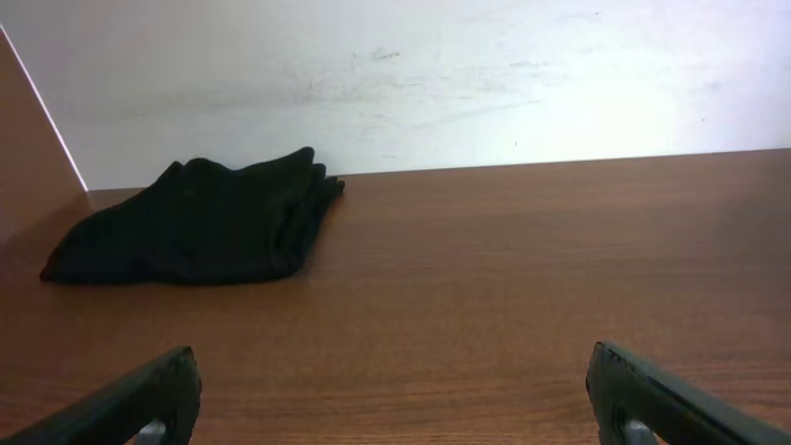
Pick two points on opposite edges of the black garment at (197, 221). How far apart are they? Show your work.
Real span ≈ 30.3 cm
Edge pixels: (67, 234), (325, 210)
Apparent span = √((325 − 67)² + (234 − 210)²) = 259 px
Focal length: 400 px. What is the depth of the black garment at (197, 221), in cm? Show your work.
Distance from the camera = focal length × real span ÷ apparent span = 400 × 30.3 ÷ 259 = 46.8 cm
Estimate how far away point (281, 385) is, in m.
0.300
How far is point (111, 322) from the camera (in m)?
0.379
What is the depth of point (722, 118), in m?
0.572
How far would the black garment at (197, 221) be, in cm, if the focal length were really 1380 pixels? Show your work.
Distance from the camera = focal length × real span ÷ apparent span = 1380 × 30.3 ÷ 259 = 161.4 cm
